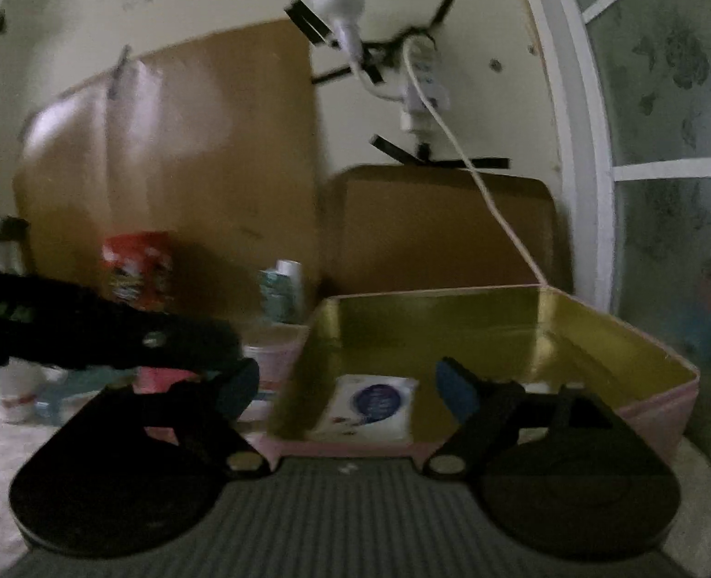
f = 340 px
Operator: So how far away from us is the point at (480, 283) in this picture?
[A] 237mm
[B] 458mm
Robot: [B]
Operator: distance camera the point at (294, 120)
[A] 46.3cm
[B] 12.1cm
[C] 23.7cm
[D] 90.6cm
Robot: [A]
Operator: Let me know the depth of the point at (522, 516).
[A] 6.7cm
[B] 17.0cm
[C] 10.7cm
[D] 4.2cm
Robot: [D]
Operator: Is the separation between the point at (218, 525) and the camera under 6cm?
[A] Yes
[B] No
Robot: [A]
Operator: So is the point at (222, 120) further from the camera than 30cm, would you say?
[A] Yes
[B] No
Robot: [A]
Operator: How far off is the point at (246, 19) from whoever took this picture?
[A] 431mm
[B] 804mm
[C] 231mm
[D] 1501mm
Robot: [A]
